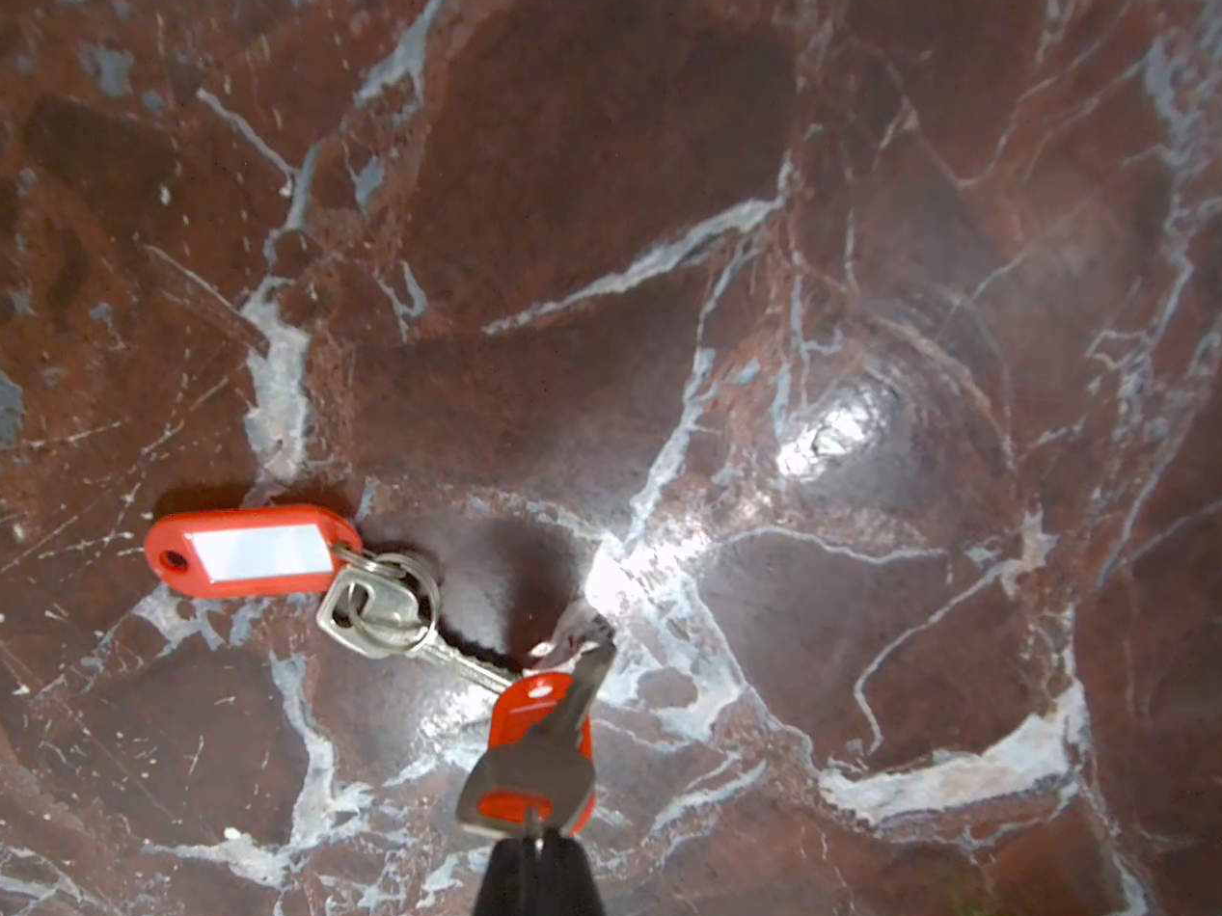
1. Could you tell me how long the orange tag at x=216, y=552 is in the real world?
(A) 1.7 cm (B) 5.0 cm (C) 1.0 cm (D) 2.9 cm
B
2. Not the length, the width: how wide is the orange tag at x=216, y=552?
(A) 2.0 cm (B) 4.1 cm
A
